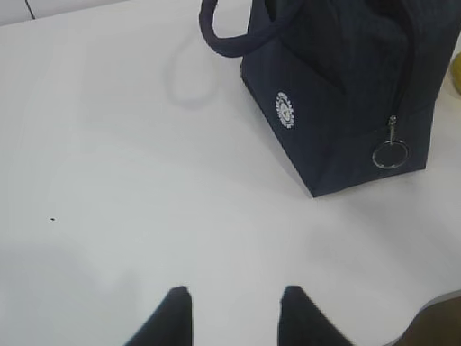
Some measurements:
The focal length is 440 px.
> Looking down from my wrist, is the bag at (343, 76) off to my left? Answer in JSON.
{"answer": false}
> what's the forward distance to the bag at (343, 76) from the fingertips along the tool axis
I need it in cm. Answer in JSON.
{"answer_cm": 24.8}
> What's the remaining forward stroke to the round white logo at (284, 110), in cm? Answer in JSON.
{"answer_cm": 33.2}
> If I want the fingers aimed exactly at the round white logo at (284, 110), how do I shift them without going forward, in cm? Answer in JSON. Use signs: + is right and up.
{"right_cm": 5.3, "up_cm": 0.1}
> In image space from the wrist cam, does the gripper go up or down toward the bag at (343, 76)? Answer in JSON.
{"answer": "up"}
